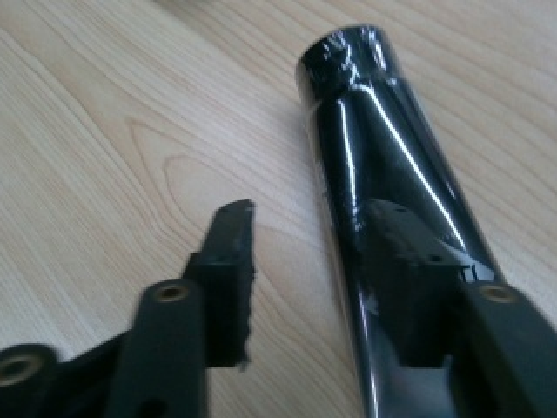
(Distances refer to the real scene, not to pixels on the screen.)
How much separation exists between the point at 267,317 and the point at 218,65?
120 millimetres

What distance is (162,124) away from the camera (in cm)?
17.3

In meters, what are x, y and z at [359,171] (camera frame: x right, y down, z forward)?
(0.024, -0.011, 0.111)

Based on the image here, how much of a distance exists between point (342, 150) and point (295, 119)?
5.6 centimetres

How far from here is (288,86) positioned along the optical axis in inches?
6.79

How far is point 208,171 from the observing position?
0.161 meters

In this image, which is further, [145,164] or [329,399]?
[145,164]

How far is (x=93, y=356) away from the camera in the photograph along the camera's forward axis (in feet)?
0.206

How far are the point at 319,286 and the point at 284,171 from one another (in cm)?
4.9

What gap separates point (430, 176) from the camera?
105 mm

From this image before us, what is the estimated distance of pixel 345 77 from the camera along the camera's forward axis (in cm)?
11.6

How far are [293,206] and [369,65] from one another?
0.060m

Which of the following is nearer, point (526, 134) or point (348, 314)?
point (348, 314)

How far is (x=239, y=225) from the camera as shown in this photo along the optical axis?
8.8cm

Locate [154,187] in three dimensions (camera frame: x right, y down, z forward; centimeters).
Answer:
(-5.3, -0.9, 16.1)

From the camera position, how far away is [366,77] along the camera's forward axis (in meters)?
0.114

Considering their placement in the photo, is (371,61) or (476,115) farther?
(476,115)

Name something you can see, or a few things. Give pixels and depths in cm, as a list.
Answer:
- black glossy roll (380, 175): 10.9 cm
